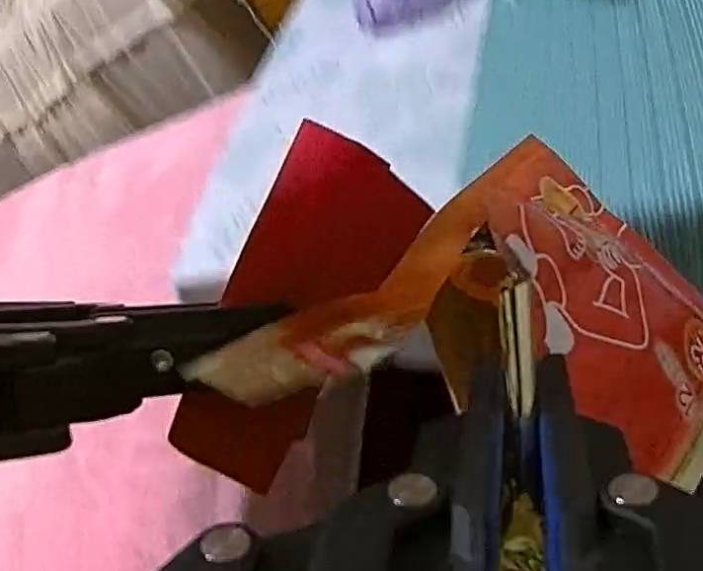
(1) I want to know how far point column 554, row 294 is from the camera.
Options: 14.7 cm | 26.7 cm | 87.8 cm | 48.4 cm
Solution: 14.7 cm
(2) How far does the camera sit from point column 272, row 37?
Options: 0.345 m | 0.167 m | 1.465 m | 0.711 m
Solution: 1.465 m
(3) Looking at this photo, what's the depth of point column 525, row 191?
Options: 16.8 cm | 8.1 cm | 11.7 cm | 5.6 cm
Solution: 16.8 cm
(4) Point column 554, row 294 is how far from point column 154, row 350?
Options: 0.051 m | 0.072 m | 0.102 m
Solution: 0.102 m
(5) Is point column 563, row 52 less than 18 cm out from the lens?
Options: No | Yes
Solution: No
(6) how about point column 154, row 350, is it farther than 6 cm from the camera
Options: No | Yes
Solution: Yes
